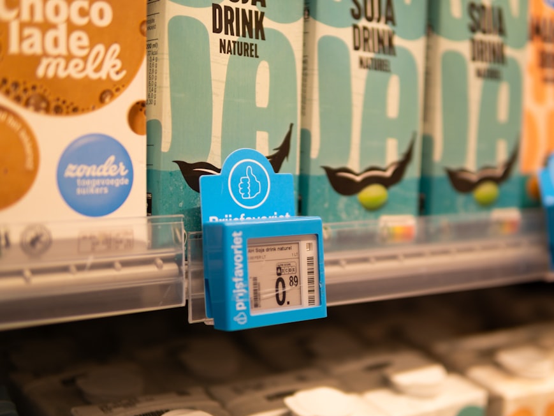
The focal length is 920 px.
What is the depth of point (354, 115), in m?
0.562
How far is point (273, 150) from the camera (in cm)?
53.2
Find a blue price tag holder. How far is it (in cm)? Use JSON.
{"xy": [258, 248], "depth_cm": 48.9}
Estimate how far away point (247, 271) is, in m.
0.480
